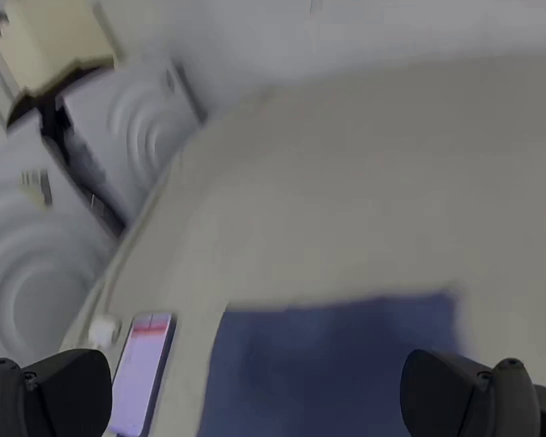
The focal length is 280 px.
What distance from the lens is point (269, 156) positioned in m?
0.617

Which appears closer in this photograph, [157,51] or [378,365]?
[378,365]

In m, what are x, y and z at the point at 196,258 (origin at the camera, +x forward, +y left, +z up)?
(0.432, 0.119, -0.062)

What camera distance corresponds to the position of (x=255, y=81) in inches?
43.83

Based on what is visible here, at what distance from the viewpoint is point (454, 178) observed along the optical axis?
1.212 ft

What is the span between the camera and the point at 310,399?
22.4 centimetres

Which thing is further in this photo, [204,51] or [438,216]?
[204,51]

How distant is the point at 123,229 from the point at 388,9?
1173mm

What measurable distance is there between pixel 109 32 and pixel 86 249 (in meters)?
1.101

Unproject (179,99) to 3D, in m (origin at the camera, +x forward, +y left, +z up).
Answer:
(1.010, 0.362, 0.466)

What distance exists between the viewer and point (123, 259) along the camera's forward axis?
1.609 feet

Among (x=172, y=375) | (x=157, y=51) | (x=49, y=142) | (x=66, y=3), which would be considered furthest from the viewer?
(x=157, y=51)

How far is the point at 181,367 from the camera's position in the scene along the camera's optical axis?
29.4 cm

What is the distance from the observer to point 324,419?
206 mm

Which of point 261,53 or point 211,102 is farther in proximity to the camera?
point 211,102

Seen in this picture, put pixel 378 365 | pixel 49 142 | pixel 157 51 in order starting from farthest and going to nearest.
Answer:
pixel 157 51
pixel 49 142
pixel 378 365

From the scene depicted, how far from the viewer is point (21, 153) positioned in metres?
0.458

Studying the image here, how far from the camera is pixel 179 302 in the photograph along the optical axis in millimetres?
372

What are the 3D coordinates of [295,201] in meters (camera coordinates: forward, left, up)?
(0.459, -0.037, 0.028)

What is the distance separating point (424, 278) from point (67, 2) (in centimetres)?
140.1

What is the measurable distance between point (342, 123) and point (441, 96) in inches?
11.28

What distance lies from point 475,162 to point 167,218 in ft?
1.888

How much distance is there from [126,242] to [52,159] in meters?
0.299
